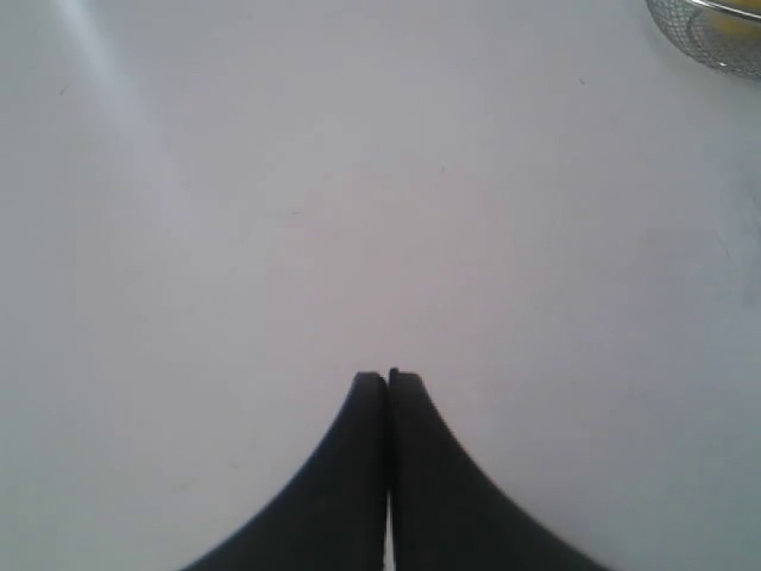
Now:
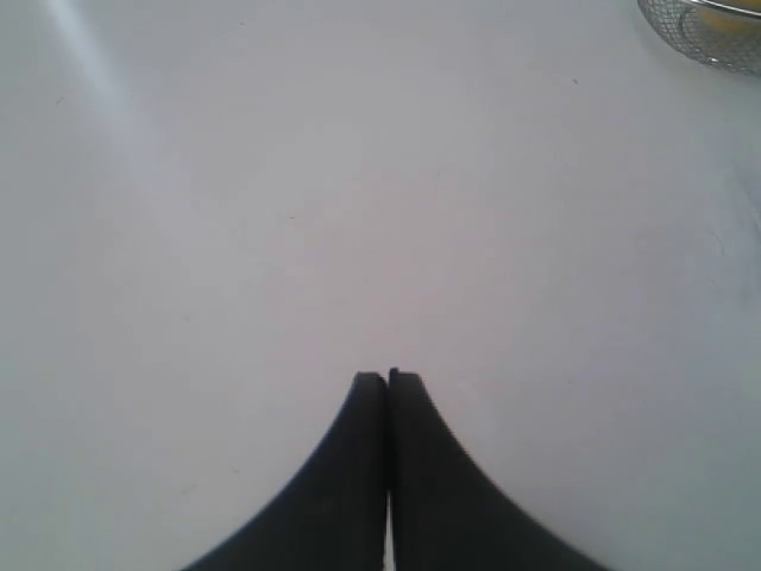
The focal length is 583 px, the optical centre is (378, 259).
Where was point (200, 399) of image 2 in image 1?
[199, 392]
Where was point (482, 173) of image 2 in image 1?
[486, 172]
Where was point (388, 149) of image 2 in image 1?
[392, 147]
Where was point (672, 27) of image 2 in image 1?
[681, 31]
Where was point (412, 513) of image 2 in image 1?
on the gripper
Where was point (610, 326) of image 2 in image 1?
[611, 329]
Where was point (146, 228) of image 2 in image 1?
[149, 221]
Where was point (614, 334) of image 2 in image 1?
[615, 337]
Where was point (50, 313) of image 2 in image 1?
[51, 304]
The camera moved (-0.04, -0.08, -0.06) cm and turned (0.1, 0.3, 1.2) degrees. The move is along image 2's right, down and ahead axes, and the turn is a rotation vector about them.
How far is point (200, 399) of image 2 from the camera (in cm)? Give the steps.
In image 1: (199, 392)
Lens distortion: small
With the camera's turn undone = (199, 392) rotated by (-0.1, -0.3, -1.2) degrees = (198, 397)
Disparity in x = 198 − 200 = -2 px, too small to triangulate
Depth by eye ≈ 25.0 cm
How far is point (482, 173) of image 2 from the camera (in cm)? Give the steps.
In image 1: (486, 172)
Lens distortion: small
With the camera's turn undone = (486, 172) rotated by (-0.1, -0.3, -1.2) degrees = (481, 171)
Disparity in y = 171 − 173 = -2 px, too small to triangulate
Depth by eye ≈ 33.1 cm
